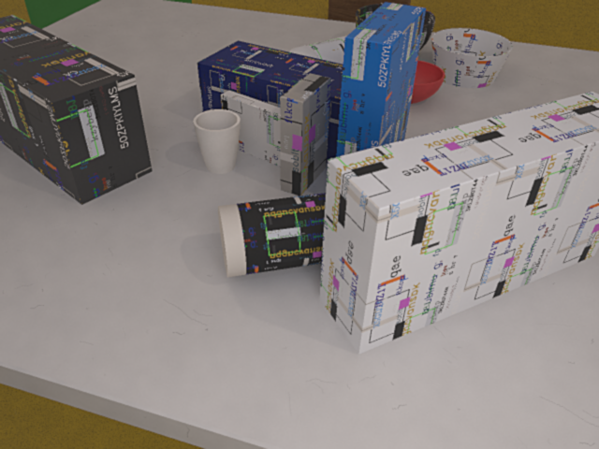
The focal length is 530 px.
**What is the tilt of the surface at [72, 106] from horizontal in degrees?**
Around 90°

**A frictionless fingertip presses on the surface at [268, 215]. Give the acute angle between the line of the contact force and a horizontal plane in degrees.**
Around 73°

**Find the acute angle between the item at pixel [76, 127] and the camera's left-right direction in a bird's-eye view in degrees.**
Around 42°

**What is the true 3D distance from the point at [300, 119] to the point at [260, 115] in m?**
Around 0.09 meters

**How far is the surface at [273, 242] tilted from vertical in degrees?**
Around 28°

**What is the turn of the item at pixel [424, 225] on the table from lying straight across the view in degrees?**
Around 27°

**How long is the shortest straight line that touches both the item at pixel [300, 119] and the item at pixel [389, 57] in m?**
Around 0.03 meters

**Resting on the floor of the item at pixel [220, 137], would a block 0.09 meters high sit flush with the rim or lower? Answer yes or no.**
No

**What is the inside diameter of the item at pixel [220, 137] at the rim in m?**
Around 0.04 meters

